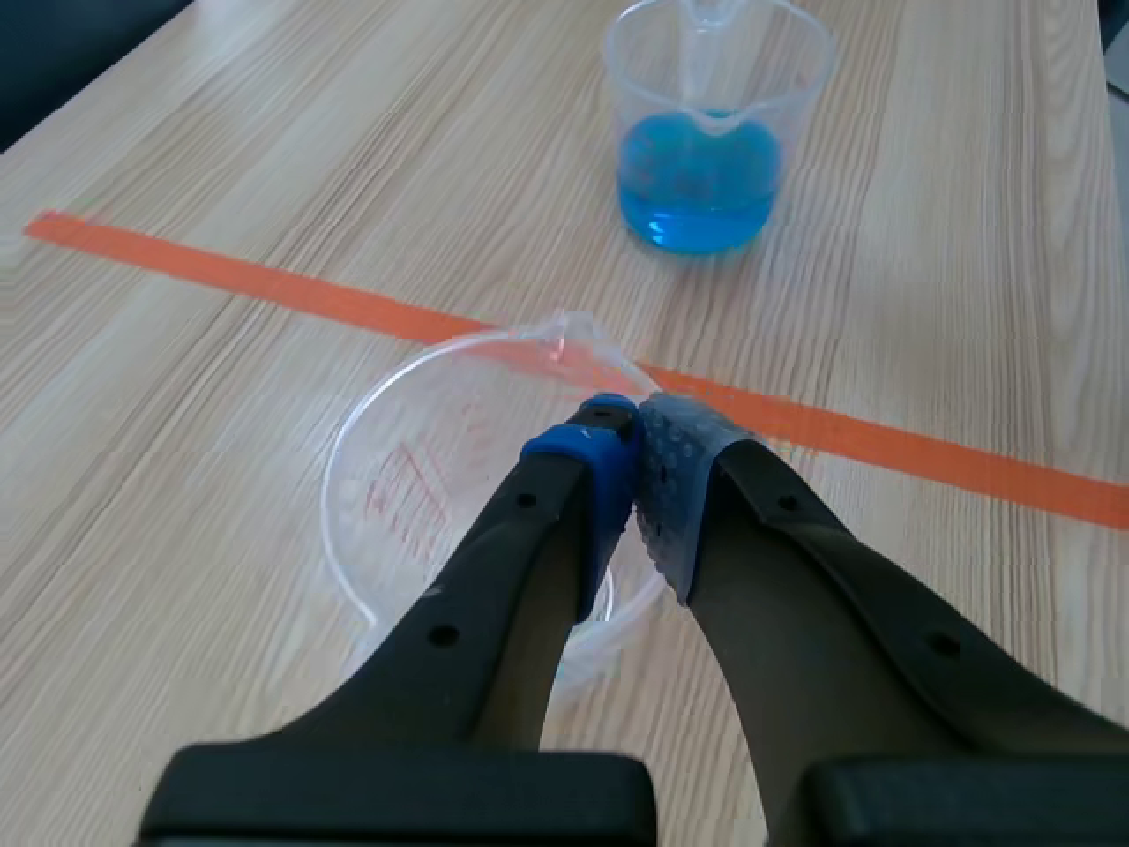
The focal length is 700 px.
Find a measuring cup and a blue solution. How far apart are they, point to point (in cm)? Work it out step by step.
Measuring cup: pixel (715, 92), depth ≈ 33.6 cm
Blue solution: pixel (695, 189), depth ≈ 29.8 cm
Offset across the image ≈ 6.4 cm
Depth offset = 33.6 − 29.8 = 3.8 cm
Total distance = √(offset across the image² + depth offset²) = √(6.4² + 3.8²) = 7.4 cm
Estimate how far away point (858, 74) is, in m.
0.418
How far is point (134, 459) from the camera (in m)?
0.273
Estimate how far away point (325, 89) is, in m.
0.418
